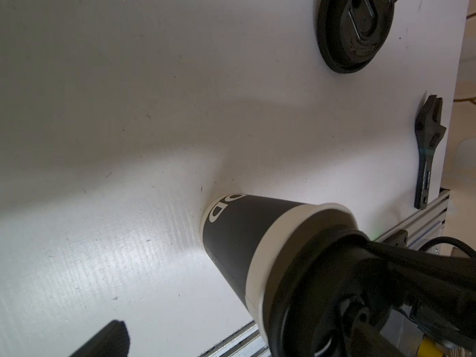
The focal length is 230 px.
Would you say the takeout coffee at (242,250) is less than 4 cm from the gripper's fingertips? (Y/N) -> N
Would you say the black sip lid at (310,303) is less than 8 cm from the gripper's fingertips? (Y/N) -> Y
